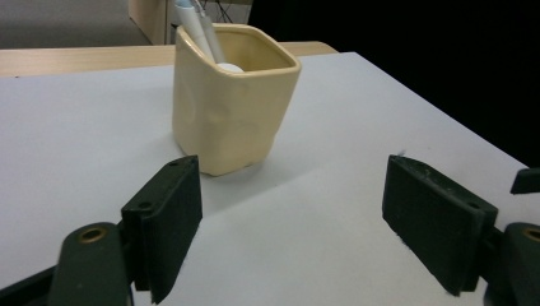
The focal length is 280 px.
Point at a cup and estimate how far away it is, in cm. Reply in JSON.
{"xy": [232, 109], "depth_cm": 20.1}
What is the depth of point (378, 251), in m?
0.252
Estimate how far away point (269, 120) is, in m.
0.238
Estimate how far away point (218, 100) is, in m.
0.196
